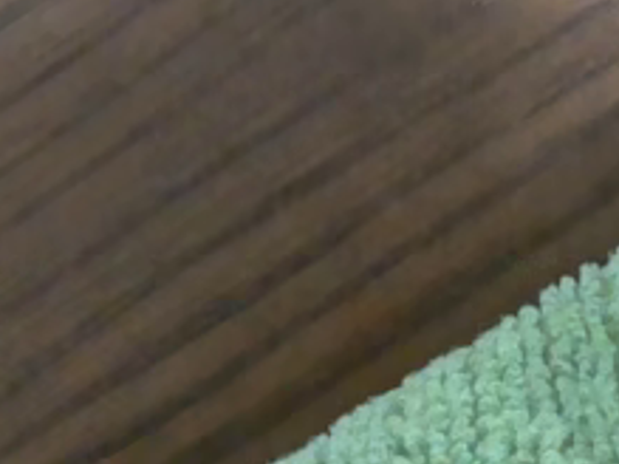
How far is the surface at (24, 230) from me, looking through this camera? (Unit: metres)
Maybe 0.105 m.
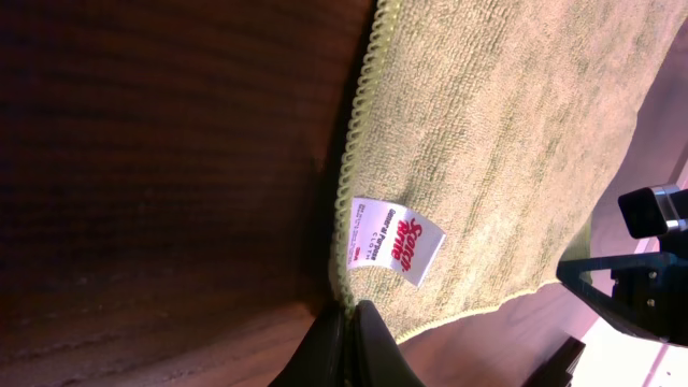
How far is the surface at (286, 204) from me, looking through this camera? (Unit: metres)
Maybe 0.087 m.
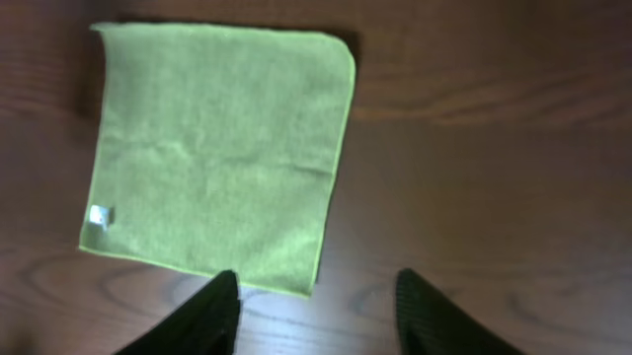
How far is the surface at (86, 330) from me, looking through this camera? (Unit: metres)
Maybe 0.424 m.
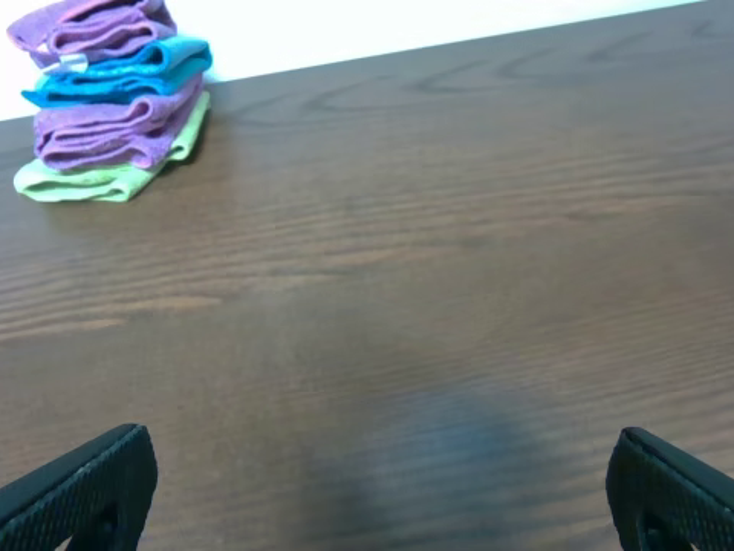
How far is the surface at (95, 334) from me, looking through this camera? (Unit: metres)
Maybe 0.311 m.
